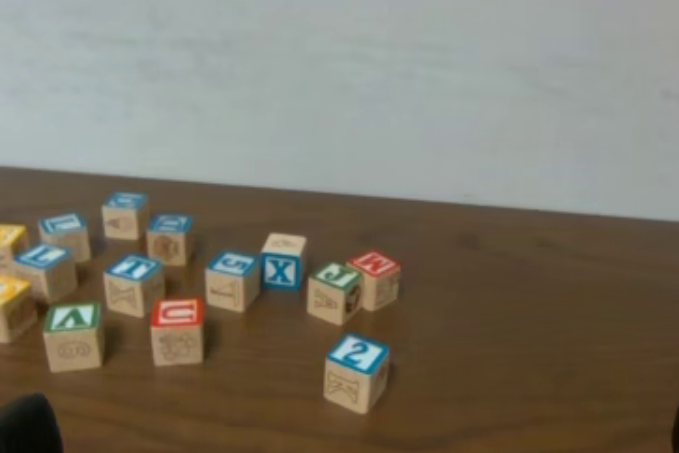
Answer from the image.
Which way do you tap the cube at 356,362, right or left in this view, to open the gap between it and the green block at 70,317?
right
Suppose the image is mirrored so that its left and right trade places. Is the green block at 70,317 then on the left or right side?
right
